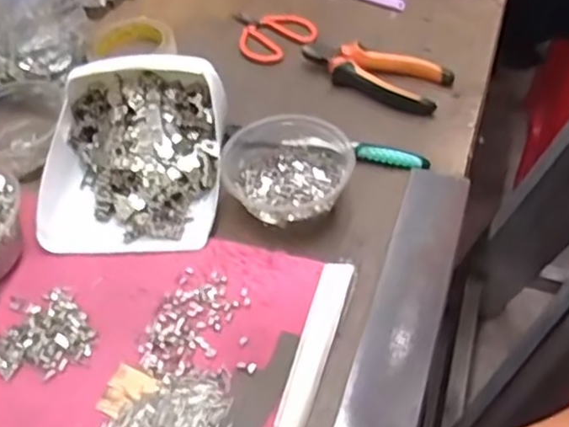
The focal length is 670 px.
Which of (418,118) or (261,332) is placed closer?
(261,332)

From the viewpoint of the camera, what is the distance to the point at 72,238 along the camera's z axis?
1.811 feet

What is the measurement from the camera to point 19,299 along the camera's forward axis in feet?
1.709

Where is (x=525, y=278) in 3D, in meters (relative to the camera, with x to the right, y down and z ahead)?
(0.398, 0.103, 1.161)

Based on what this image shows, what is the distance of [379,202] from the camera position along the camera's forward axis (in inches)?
22.66

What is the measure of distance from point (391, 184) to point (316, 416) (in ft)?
0.710

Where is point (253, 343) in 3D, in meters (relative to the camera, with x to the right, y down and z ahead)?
(-0.023, 0.090, 0.484)

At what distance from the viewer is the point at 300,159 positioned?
1.928ft

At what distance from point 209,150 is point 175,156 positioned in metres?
0.029

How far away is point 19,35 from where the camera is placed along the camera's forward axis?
692mm

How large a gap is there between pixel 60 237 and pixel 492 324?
928 mm

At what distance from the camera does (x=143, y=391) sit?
46.6cm

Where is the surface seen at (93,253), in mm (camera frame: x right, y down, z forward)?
(-156, 32, 546)

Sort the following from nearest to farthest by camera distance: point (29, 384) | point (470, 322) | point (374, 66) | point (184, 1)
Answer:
point (29, 384) → point (374, 66) → point (184, 1) → point (470, 322)

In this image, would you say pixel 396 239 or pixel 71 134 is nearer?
pixel 396 239

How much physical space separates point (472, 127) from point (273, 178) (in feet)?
0.639

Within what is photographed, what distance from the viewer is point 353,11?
2.547 ft

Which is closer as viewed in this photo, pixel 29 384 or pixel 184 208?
pixel 29 384

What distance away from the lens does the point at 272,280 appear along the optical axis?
518mm

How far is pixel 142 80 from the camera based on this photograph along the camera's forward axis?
0.593m

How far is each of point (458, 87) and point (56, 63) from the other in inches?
15.97

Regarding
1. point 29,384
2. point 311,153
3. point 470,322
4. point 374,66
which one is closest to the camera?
point 29,384

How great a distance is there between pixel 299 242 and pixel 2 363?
0.783ft
